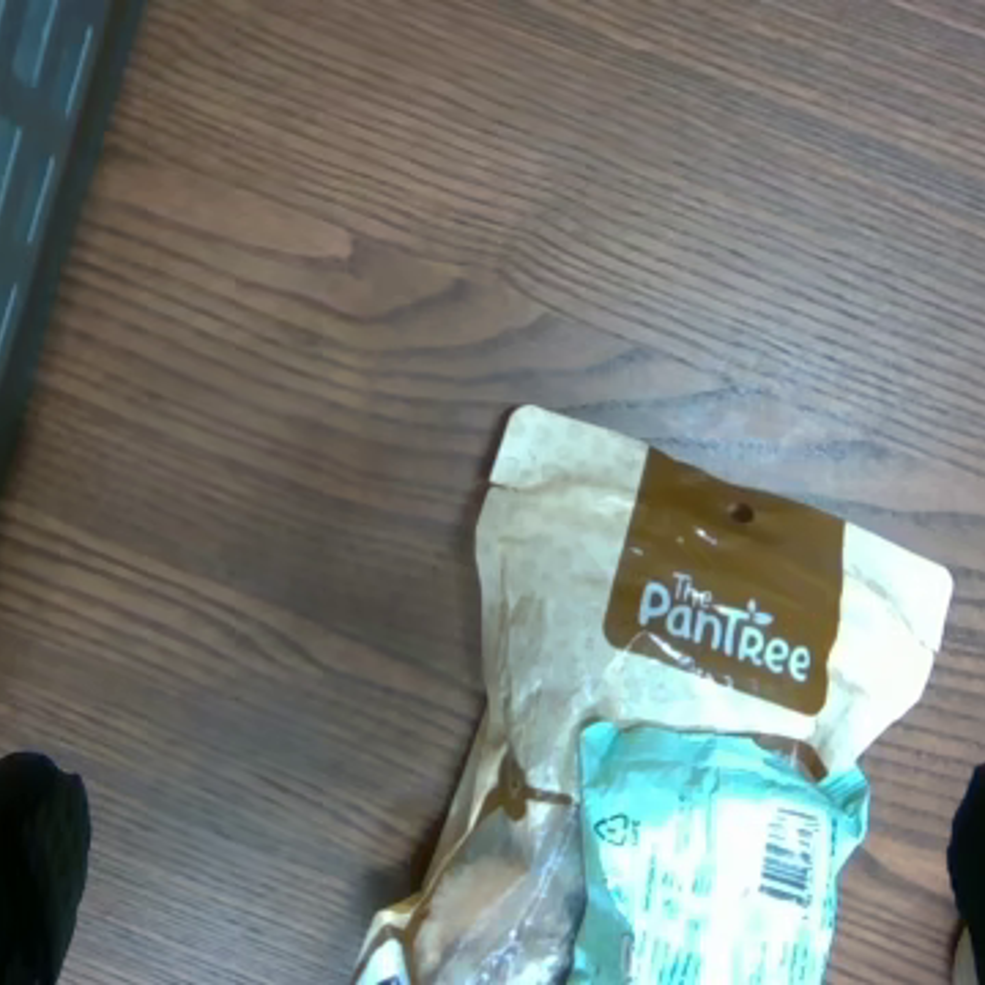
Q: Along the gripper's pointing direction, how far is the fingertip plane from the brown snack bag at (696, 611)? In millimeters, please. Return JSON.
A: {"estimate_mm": 145}
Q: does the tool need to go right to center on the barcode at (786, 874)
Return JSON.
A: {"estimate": true}
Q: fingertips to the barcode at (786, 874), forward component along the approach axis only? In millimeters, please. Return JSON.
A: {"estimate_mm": 96}
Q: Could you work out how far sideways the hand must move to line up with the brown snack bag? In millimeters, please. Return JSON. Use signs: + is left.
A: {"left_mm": -57}
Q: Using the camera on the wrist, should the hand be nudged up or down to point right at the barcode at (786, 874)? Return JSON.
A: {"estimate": "down"}
